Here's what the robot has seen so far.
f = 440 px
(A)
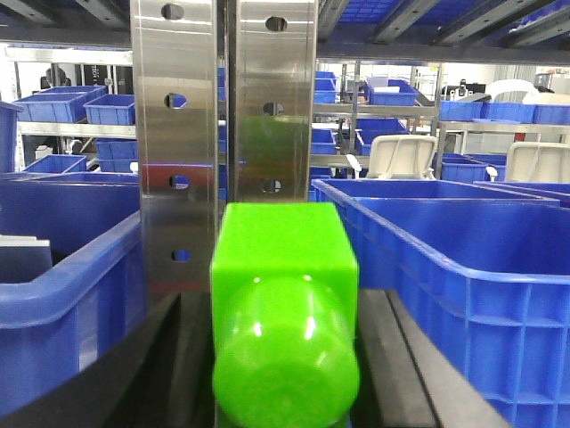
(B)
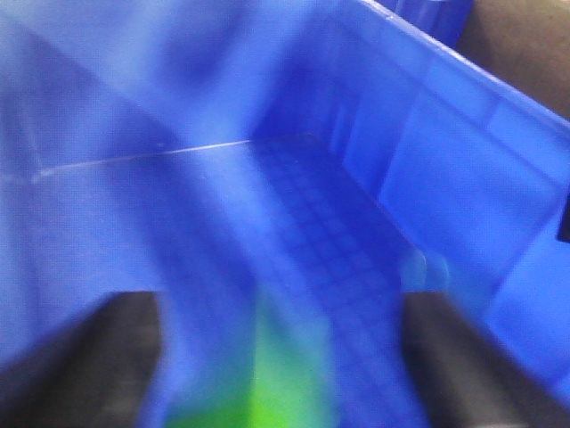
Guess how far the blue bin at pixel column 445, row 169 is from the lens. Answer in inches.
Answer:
13.7
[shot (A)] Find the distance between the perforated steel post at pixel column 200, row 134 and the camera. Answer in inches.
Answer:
9.9
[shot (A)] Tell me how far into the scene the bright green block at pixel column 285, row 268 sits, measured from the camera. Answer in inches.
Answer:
3.6
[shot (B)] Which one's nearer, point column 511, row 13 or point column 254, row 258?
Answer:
point column 254, row 258
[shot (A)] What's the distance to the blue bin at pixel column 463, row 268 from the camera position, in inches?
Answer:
10.6
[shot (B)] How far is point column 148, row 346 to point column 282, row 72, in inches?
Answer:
15.1
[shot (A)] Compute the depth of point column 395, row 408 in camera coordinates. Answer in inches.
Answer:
2.8
